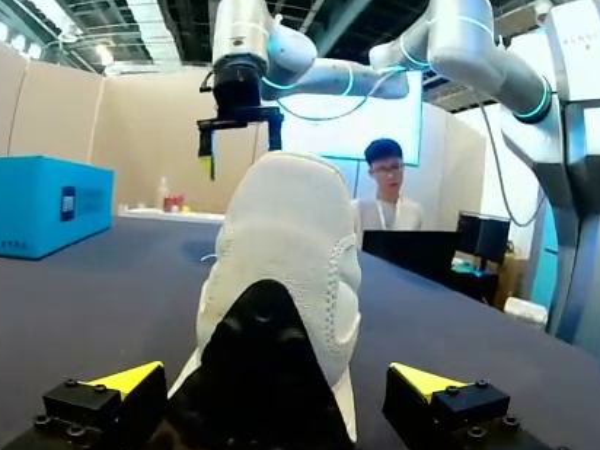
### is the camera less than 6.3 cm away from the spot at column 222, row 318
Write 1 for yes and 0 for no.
0

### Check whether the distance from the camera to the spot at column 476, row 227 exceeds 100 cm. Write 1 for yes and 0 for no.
1

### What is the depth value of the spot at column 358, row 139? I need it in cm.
188.6

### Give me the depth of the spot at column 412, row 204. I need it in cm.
151.3

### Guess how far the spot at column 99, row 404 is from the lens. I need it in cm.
5.4

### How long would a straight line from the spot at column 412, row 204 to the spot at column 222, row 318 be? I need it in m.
1.545

